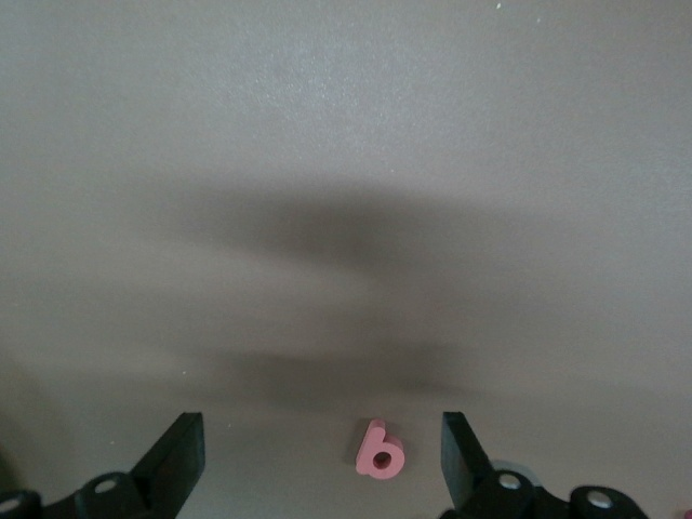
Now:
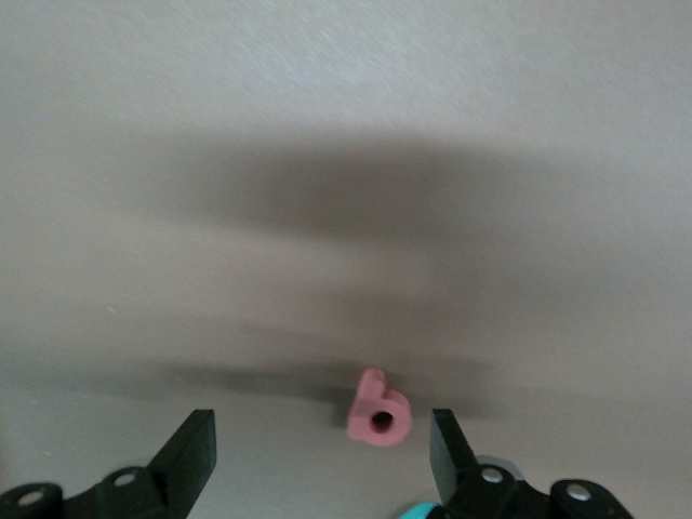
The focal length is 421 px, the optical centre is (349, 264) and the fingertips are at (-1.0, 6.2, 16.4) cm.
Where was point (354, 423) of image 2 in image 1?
[359, 461]
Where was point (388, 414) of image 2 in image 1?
[387, 454]
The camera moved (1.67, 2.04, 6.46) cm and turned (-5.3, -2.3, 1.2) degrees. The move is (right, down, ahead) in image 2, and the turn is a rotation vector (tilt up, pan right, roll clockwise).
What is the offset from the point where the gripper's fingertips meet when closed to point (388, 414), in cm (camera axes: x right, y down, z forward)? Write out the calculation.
Same point in image 1: (387, 454)
Lens distortion: small
Corrected for the turn = (387, 454) rotated by (5.3, 2.3, -1.2) degrees = (406, 409)
Shift in x = 406 - 388 = 18 px
Pixels from centre = 406 - 349 = 57 px
Depth = (focal length * move right - pixels from centre * move ahead) / shift = (421 * 1.67 - 57 * 6.46) / 18 = (703.07 - 368.22) / 18 = 334.85 / 18 = 18.6 cm
Right of the camera = (x - centre x) * depth / focal length = (388 - 349) * 18.6 / 421 = 1.7 cm
Down from the camera = (y - centre y) * depth / focal length = (414 - 264) * 18.6 / 421 = 6.6 cm
From the fingertips = (right, down, depth) - fingertips = (1.7, 6.6, 18.6) - (-1.0, 6.2, 16.4) = (2.7, 0.4, 2.2) cm
Between the fingers? no
